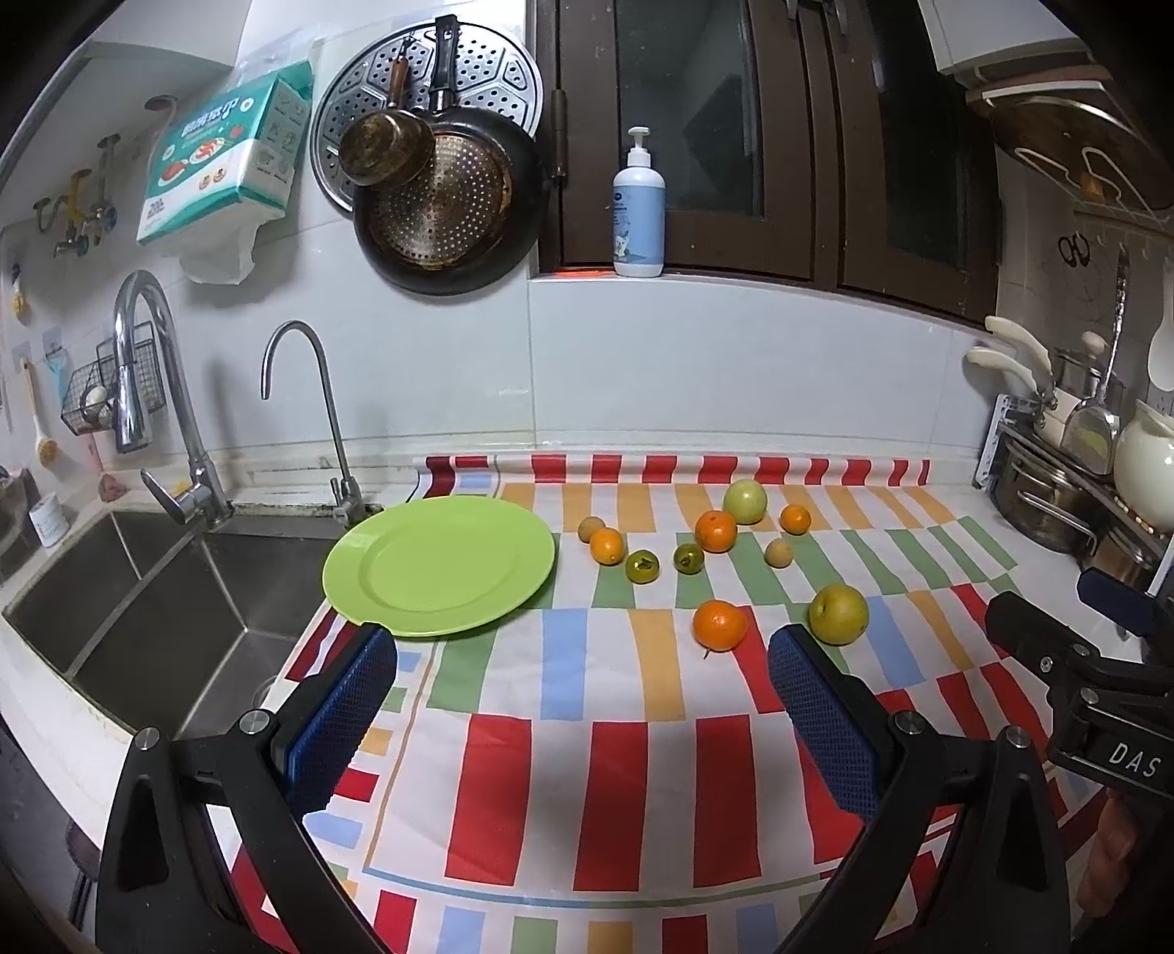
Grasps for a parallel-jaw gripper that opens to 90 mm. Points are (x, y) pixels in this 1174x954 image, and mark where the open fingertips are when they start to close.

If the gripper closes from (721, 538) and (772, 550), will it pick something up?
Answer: No

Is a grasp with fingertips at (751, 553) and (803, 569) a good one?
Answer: Yes

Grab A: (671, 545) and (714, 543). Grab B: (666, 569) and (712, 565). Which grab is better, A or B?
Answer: B

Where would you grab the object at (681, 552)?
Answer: [[668, 575], [708, 557]]

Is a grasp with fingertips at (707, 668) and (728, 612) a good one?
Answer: Yes

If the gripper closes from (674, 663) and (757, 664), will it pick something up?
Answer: No

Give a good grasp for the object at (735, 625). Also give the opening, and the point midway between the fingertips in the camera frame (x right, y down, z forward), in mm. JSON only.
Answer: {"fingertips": [[676, 623], [759, 641]], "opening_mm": 67, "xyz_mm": [104, 103, 324]}

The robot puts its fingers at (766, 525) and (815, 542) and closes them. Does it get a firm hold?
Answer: No

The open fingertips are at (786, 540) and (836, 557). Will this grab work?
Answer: No

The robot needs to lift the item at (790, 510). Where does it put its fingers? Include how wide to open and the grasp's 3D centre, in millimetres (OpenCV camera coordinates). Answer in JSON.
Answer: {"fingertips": [[770, 518], [818, 533]], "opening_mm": 58, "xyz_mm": [231, 29, 454]}

